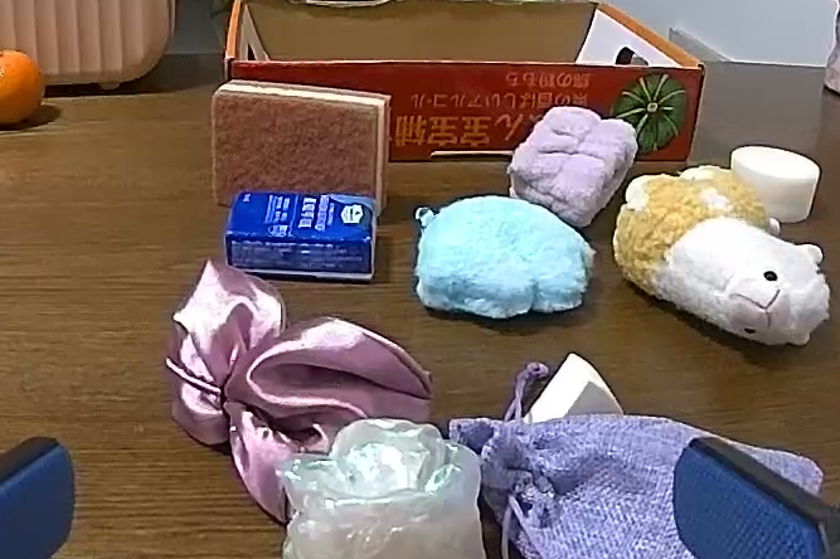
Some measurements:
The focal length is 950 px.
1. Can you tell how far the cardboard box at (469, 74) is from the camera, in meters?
That's 0.604m.
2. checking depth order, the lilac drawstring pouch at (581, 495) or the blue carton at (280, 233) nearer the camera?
Should be the lilac drawstring pouch.
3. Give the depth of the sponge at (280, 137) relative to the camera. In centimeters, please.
It's 52.8cm away.
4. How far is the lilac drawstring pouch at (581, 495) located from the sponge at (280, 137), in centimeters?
Close to 29.6cm.
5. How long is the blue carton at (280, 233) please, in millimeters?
Best guess, 73mm.
